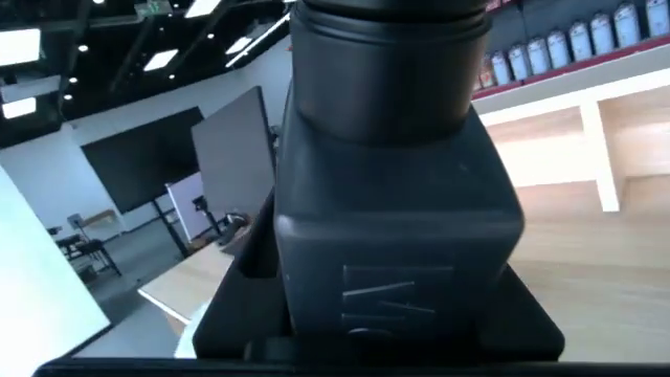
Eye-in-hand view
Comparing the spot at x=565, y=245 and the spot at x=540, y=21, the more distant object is the spot at x=540, y=21.
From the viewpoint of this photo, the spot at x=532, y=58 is 5.4 ft away.
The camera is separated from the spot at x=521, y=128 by 1.6 ft.
